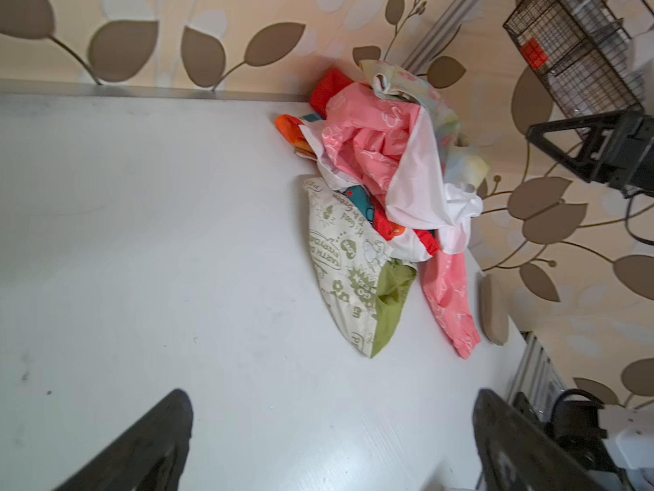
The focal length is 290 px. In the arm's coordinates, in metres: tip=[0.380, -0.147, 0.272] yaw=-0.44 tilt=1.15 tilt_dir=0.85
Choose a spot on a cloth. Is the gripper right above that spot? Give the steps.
Cloth: pixel (365, 283)
Going straight down, the gripper lands at: (183, 441)
Error right in the picture ≈ 0.210 m
Error up in the picture ≈ 0.196 m
Picture right, in the arm's axes = (cos(yaw), sin(yaw)) = (cos(-0.44), sin(-0.44)) = (0.905, -0.426)
Picture up, in the arm's axes = (-sin(yaw), cos(yaw)) = (0.426, 0.905)
Move = error right × picture right + error up × picture up = 0.210 × (0.905, -0.426) + 0.196 × (0.426, 0.905) = (0.274, 0.088) m
Target = tip + move = (0.380, -0.147) + (0.274, 0.088) = (0.654, -0.059) m
Distance to move = √(0.274² + 0.088²) = 0.288 m
Lined up (within 0.02 m)? 0.288 ≥ 0.02, so no
